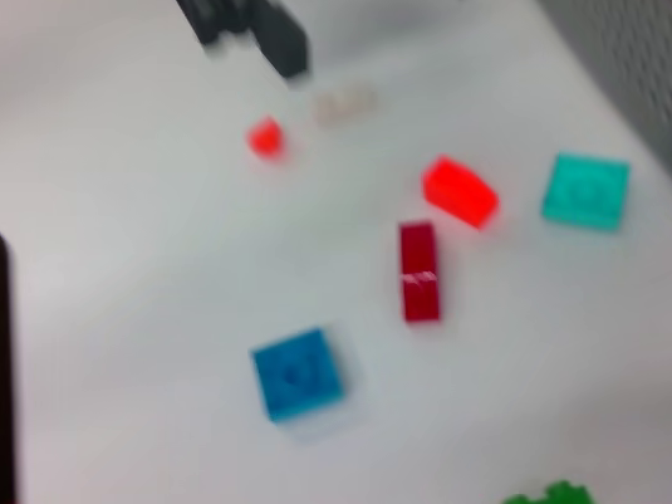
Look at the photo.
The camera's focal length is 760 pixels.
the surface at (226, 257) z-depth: 375 mm
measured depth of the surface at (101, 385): 346 mm
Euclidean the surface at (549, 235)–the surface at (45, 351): 241 mm
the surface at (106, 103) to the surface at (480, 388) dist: 290 mm
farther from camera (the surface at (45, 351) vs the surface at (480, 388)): the surface at (45, 351)
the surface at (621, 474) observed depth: 280 mm
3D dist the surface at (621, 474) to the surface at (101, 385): 220 mm
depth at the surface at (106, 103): 463 mm
